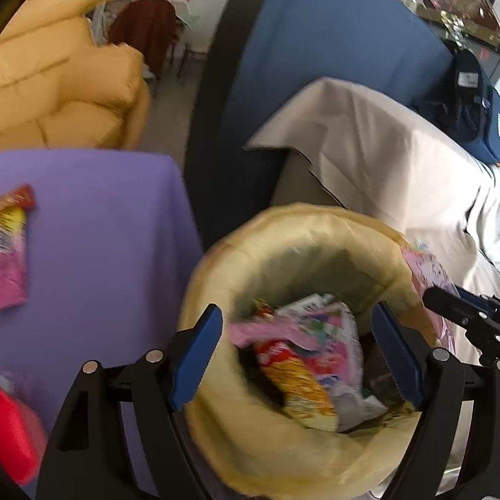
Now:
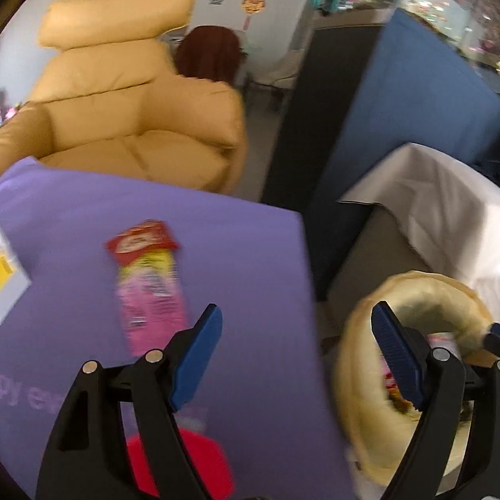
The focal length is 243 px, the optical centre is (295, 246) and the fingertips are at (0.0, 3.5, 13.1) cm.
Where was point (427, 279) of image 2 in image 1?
[322, 215]
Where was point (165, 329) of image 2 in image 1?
[2, 286]
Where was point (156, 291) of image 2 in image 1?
out of view
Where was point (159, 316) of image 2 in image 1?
out of view
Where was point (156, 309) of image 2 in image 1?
out of view
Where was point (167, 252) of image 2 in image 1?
[20, 212]
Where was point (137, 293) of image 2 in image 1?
out of view
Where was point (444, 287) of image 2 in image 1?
[349, 226]
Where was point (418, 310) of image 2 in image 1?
[314, 259]
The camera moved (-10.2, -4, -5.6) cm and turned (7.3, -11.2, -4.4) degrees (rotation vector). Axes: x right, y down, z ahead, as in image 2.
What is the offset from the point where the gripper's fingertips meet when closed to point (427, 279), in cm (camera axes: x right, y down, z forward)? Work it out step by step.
Match in image 1: (322, 215)
Lens distortion: too large to triangulate
Estimated depth ≈ 28.7 cm
Right of the camera ≈ 17.6 cm
Down from the camera ≈ 4.3 cm
From the fingertips = (right, down, depth) − fingertips = (17.6, 4.3, 28.7) − (0.0, 3.5, 13.1) = (17.6, 0.8, 15.6) cm
Between the fingers? no
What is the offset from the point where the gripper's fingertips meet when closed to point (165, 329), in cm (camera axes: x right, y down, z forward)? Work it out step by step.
Match in image 1: (2, 286)
Lens distortion: too large to triangulate
Estimated depth ≈ 15.6 cm
Right of the camera ≈ -9.8 cm
Down from the camera ≈ 6.2 cm
From the fingertips = (right, down, depth) − fingertips = (-9.8, 6.2, 15.6) − (0.0, 3.5, 13.1) = (-9.8, 2.7, 2.5) cm
Between the fingers? no
